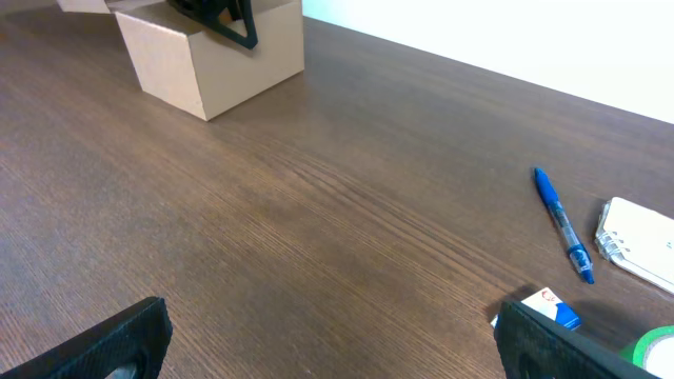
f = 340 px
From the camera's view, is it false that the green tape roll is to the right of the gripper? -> no
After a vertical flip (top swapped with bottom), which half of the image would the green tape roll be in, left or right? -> right
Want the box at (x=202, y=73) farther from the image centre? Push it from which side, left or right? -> right
